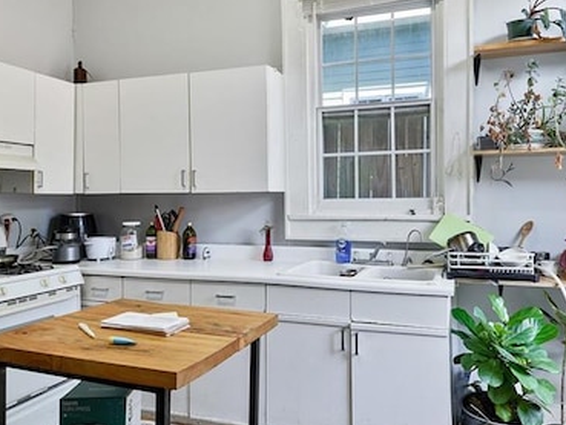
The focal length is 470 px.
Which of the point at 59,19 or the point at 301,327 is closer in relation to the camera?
the point at 301,327

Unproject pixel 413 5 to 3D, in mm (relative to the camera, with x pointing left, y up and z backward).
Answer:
(-808, 1280, -2807)

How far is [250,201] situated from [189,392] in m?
1.24

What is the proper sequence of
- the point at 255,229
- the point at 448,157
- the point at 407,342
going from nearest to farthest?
1. the point at 407,342
2. the point at 448,157
3. the point at 255,229

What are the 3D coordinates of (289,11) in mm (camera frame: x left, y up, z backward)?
(-45, 1329, -3049)

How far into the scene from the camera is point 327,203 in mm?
3093

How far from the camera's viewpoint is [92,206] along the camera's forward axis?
3.78 metres

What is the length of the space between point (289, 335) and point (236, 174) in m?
1.04

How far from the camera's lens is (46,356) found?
1294mm

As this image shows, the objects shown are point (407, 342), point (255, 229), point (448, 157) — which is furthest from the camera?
point (255, 229)

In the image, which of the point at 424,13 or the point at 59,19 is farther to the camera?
the point at 59,19

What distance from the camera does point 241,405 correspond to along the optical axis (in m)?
2.65

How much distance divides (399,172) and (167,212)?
1.71 meters

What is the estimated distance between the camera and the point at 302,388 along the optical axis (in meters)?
2.51

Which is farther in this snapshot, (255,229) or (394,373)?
(255,229)

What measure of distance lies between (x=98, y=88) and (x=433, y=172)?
91.9 inches

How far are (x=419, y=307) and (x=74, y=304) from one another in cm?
206

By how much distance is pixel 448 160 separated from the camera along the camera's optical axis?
2.71 metres

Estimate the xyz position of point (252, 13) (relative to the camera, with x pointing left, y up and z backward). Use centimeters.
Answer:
(21, 138, -321)

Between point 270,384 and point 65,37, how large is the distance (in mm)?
3038

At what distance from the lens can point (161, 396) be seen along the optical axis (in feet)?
4.03

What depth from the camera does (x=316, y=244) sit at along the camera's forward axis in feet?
10.2

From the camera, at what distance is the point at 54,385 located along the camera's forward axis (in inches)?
114
